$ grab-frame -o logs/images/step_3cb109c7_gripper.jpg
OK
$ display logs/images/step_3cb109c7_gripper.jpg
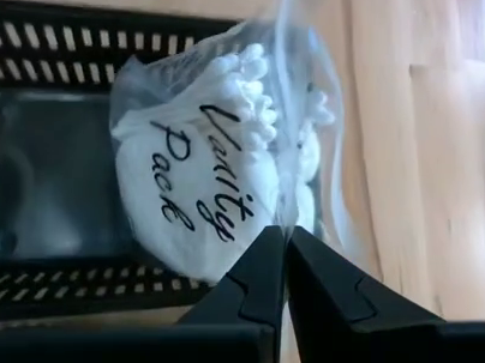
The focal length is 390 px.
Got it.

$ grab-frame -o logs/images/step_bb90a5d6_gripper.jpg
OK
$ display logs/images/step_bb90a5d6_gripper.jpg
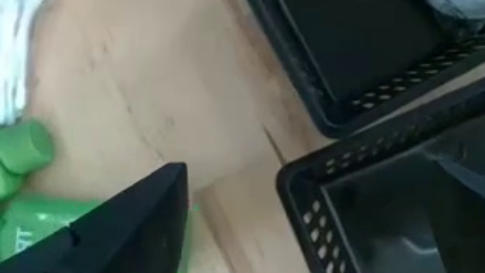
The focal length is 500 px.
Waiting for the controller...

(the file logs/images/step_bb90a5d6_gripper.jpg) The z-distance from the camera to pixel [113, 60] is twenty-four centimetres.
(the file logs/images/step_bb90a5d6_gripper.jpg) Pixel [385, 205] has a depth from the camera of twenty-two centimetres.
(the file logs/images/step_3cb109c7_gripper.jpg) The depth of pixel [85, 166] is nineteen centimetres.
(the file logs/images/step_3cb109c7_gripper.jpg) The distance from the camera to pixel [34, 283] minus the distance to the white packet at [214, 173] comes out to four centimetres.
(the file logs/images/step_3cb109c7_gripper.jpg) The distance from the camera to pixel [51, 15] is fifteen centimetres.
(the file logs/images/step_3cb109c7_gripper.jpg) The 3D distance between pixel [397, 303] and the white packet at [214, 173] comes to seven centimetres.
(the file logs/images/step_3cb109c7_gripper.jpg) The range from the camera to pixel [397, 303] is six centimetres.
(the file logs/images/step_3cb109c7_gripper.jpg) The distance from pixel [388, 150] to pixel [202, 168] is fifteen centimetres.
